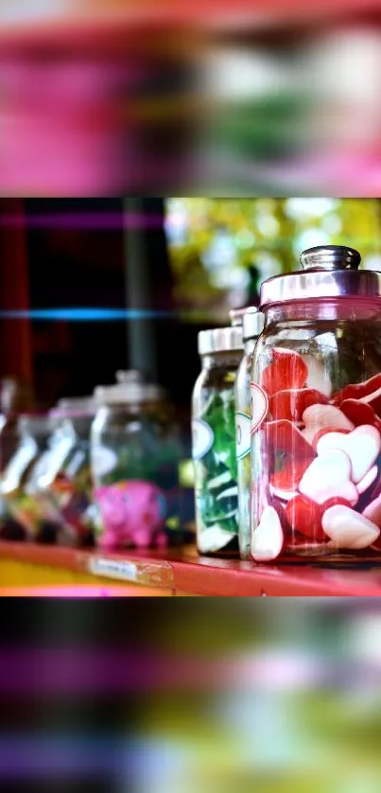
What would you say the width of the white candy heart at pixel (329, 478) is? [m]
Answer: 0.04 metres
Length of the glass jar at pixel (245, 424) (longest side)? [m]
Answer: 0.21 metres.
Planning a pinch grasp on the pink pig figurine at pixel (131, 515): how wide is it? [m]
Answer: Roughly 0.09 metres.
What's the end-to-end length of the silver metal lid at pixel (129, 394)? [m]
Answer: It's about 0.09 metres long.
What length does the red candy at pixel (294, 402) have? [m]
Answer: 0.04 metres end to end.
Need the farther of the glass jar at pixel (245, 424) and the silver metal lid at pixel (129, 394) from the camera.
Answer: Looks like the silver metal lid.
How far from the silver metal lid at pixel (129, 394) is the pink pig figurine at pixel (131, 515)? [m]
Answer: approx 0.19 metres
